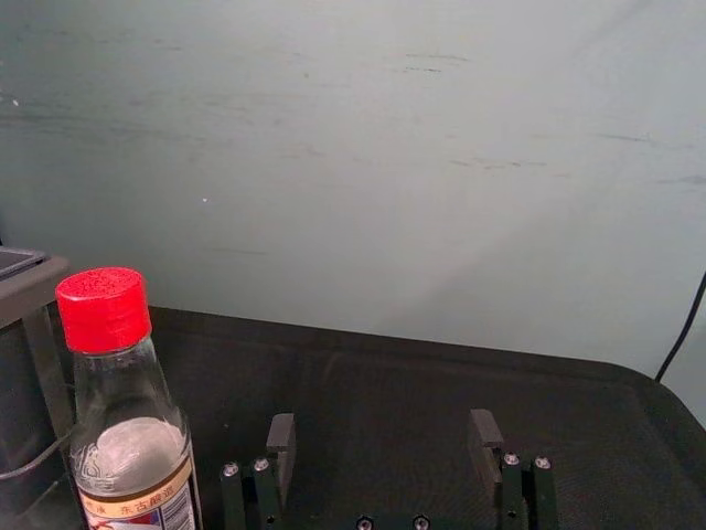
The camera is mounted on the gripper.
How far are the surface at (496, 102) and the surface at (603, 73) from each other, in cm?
14.3 cm
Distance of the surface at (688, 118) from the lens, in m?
0.599 m
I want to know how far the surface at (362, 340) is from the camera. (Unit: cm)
45.0 cm
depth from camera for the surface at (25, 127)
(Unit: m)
0.742 m
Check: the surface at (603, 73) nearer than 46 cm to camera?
No
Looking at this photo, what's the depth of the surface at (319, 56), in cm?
63.6 cm
